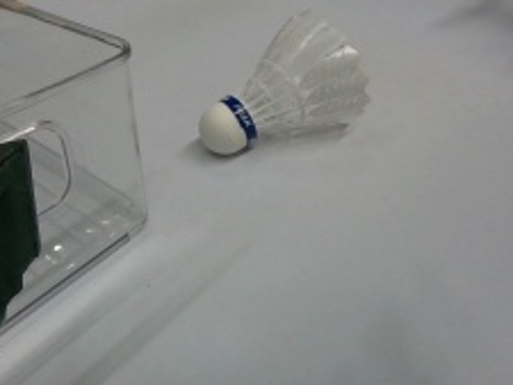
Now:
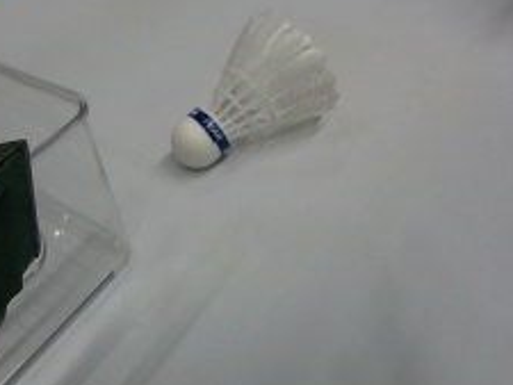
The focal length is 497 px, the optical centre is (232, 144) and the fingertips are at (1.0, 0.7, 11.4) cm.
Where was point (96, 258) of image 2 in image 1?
[113, 220]
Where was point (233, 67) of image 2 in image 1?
[268, 60]
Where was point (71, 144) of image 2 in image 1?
[108, 82]
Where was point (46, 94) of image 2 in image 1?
[92, 40]
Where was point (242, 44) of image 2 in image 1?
[279, 41]
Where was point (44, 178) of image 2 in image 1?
[72, 127]
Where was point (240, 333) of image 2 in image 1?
[249, 306]
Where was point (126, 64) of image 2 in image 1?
[161, 63]
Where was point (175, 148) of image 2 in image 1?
[203, 133]
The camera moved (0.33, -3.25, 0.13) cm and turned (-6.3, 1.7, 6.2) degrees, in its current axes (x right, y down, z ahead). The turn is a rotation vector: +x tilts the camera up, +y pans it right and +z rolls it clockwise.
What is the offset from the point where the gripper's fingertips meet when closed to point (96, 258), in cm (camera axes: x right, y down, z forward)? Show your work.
Match in image 1: (113, 220)
Lens distortion: small
With the camera's turn undone = (113, 220) rotated by (6.3, -1.7, -6.2) degrees = (105, 178)
Shift in y = 178 - 258 = -80 px
Pixels from centre = 178 - 144 = 34 px
Depth = (focal length * move down - pixels from centre * move ahead) / shift = (497 * (-3.25) - 34 * 0.13) / (-80) = (-1615.25 - 4.42) / (-80) = -1619.67 / (-80) = 20.2 cm
Right of the camera = (x - centre x) * depth / focal length = (96 - 232) * 20.2 / 497 = -5.5 cm
Down from the camera = (y - centre y) * depth / focal length = (258 - 144) * 20.2 / 497 = 4.6 cm
From the fingertips = (right, down, depth) - fingertips = (-5.5, 4.6, 20.2) - (1.0, 0.7, 11.4) = (-6.5, 3.9, 8.8) cm
Is that point where the fingertips would close? no
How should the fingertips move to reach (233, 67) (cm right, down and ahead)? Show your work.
Match in image 1: (268, 60)
Lens distortion: small
With the camera's turn undone = (268, 60) rotated by (6.3, -1.7, -6.2) degrees = (241, 0)
Shift in y = 0 - 67 = -67 px
Pixels from centre = 0 - 144 = -144 px
Depth = (focal length * move down - pixels from centre * move ahead) / shift = (497 * (-3.25) - (-144) * 0.13) / (-67) = (-1615.25 - (-18.72)) / (-67) = -1596.53 / (-67) = 23.8 cm
Right of the camera = (x - centre x) * depth / focal length = (233 - 232) * 23.8 / 497 = 0.0 cm
Down from the camera = (y - centre y) * depth / focal length = (67 - 144) * 23.8 / 497 = -3.7 cm
From the fingertips = (right, down, depth) - fingertips = (0.0, -3.7, 23.8) - (1.0, 0.7, 11.4) = (-1.0, -4.4, 12.4) cm
Is that point where the fingertips would close? no
